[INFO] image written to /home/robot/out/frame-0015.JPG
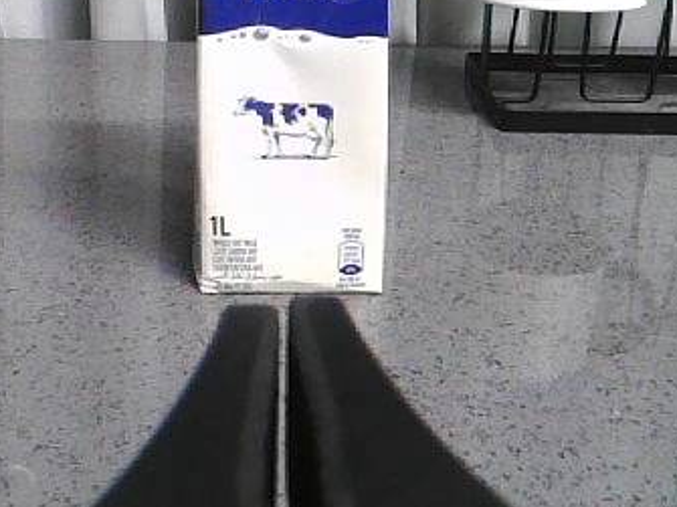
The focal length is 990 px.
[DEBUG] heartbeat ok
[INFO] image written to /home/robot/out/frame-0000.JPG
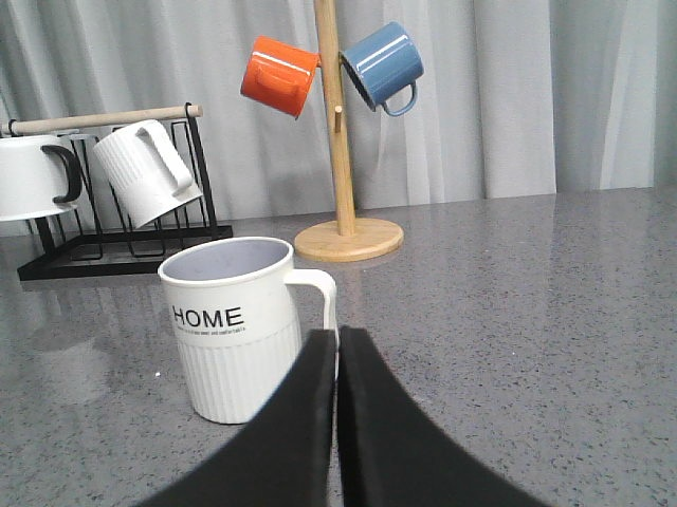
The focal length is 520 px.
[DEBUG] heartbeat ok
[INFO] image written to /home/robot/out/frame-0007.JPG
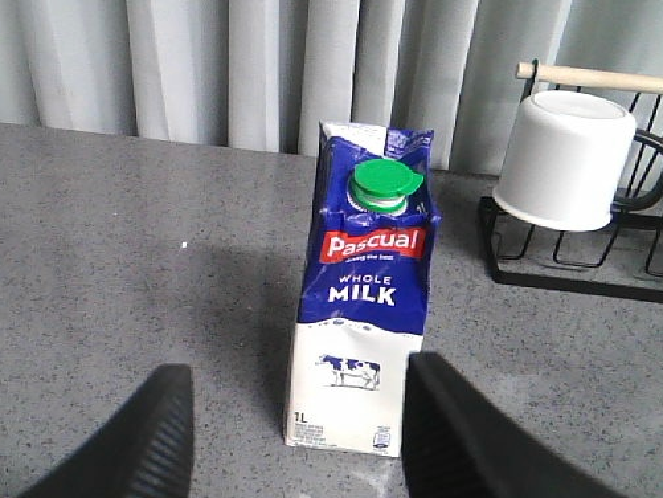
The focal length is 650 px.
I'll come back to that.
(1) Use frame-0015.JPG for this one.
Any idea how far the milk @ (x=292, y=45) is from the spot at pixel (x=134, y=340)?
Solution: Going straight from the milk @ (x=292, y=45) to the spot at pixel (x=134, y=340) covers 12.5 cm.
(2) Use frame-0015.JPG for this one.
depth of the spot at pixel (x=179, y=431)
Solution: The spot at pixel (x=179, y=431) appears at a camera distance of 8.7 cm.
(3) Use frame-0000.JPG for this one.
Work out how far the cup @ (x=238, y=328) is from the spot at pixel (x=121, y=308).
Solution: The segment joining the cup @ (x=238, y=328) and the spot at pixel (x=121, y=308) has a length of 25.9 cm.
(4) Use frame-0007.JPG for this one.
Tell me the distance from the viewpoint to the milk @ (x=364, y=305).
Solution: The milk @ (x=364, y=305) sits 35.9 cm from the camera.
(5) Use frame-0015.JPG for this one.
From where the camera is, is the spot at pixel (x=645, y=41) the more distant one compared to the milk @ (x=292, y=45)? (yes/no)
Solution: Yes.
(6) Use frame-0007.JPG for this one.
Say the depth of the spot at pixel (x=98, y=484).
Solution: The spot at pixel (x=98, y=484) is at a depth of 7.7 cm.
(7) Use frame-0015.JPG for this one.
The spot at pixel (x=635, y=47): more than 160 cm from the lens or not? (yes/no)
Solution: No.
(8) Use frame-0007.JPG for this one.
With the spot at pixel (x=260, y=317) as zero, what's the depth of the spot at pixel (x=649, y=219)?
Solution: The depth offset of the spot at pixel (x=649, y=219) relative to the spot at pixel (x=260, y=317) is 15.9 cm.
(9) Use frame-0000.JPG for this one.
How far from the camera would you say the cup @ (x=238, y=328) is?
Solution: Seen from the camera, the cup @ (x=238, y=328) lies at a depth of 30.3 cm.
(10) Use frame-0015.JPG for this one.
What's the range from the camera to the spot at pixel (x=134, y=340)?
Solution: The distance between the lens and the spot at pixel (x=134, y=340) is 37.4 cm.
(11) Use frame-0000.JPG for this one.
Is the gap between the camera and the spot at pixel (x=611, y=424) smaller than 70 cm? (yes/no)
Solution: Yes.
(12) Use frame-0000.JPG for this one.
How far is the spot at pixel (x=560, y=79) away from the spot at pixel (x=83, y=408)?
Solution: distance from the spot at pixel (x=560, y=79) to the spot at pixel (x=83, y=408) is roughly 68.0 cm
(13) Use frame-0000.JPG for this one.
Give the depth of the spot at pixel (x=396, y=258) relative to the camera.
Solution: Measured from the camera, the spot at pixel (x=396, y=258) is 57.2 cm away.
